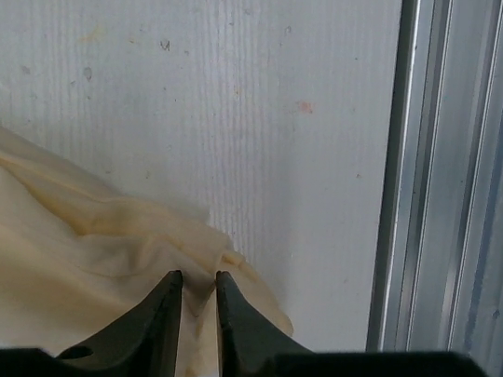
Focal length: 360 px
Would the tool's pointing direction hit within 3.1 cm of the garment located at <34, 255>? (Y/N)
N

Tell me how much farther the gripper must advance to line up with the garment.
1.1 cm

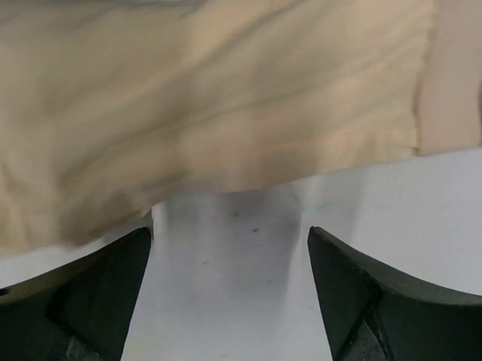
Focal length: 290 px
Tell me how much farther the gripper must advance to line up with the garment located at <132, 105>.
3.0 cm

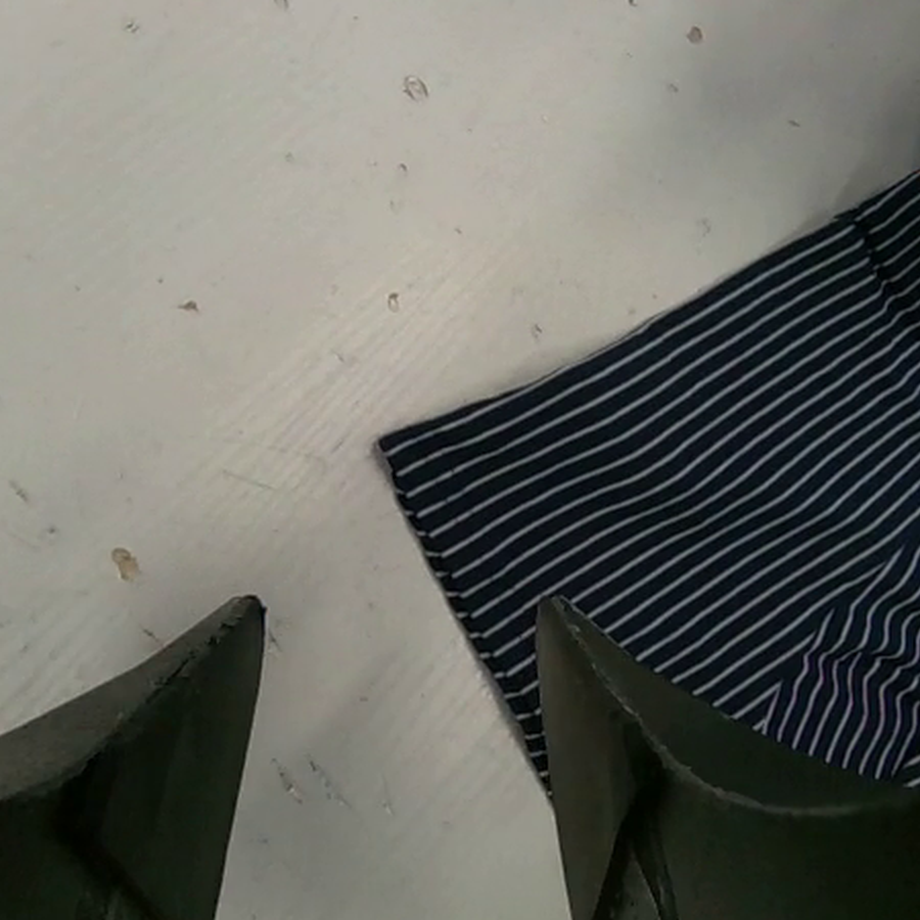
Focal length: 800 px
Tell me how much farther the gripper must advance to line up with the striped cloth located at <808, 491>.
9.0 cm

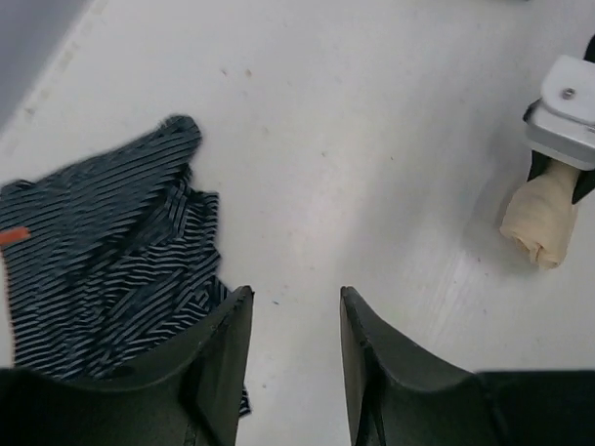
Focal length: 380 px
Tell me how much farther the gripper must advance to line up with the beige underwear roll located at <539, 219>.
13.4 cm

